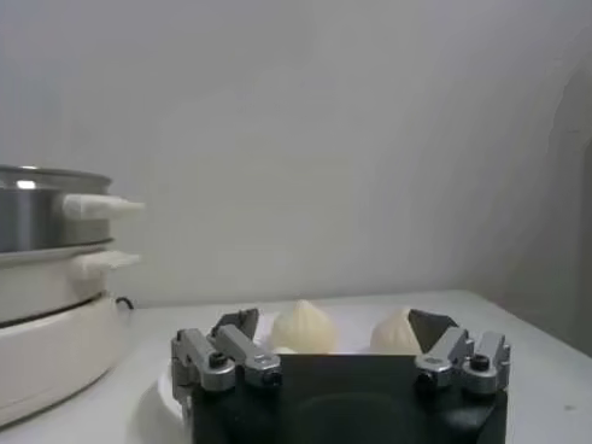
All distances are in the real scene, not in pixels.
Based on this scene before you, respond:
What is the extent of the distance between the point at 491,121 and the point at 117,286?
0.769 metres

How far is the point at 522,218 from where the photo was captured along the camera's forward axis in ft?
2.511

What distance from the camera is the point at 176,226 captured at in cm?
72.9

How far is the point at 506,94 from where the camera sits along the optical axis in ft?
2.433

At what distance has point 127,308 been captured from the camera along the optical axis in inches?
28.30

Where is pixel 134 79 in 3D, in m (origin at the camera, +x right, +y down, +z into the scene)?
(-0.281, -0.249, 0.702)

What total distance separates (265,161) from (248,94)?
12.0 centimetres

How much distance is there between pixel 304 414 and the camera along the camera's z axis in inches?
4.99

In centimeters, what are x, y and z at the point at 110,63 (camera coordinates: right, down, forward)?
(-32.2, -27.5, 70.0)

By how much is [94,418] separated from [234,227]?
1.334 ft

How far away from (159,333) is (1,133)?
46.2 cm

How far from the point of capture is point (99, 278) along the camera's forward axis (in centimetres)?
43.6

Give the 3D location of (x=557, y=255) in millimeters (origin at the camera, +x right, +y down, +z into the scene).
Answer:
(538, 68, 779)

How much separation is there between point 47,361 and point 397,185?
59.6cm

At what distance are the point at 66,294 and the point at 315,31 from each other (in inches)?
22.88

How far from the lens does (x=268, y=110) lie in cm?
71.4

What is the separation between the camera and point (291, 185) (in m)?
0.733

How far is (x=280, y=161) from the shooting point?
0.728 m
